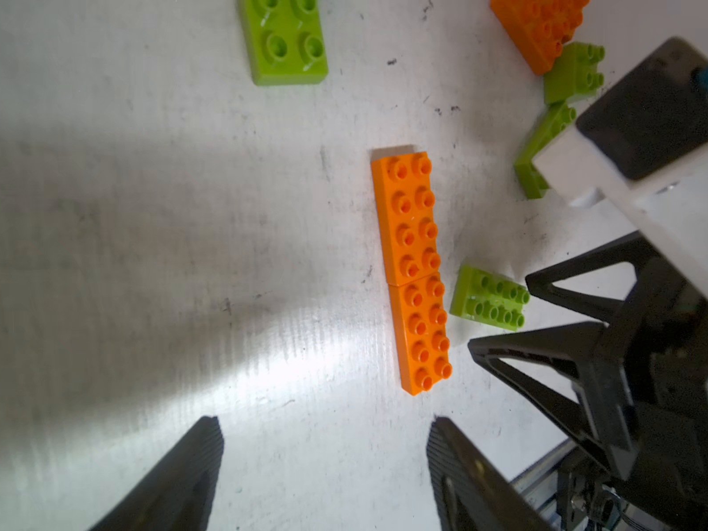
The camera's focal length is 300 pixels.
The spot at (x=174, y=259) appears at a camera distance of 0.110 m.
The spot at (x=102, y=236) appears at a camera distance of 0.097 m.
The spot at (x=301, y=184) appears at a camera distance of 0.136 m.
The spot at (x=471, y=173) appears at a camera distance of 0.198 m.
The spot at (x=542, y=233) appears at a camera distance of 0.249 m.
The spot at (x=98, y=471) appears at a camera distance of 0.103 m.
